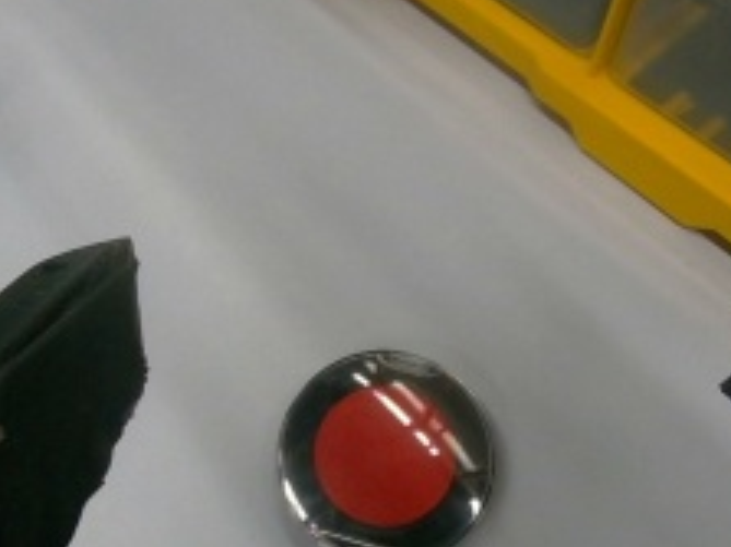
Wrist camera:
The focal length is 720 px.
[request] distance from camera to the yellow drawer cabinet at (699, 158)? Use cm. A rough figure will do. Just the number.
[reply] 23
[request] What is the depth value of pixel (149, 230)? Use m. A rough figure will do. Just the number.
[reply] 0.25
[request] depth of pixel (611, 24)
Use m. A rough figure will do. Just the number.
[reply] 0.23
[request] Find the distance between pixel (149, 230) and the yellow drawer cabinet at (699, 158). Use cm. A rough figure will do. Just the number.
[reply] 19
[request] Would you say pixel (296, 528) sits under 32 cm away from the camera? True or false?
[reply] True
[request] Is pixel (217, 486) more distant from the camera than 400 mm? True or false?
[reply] False
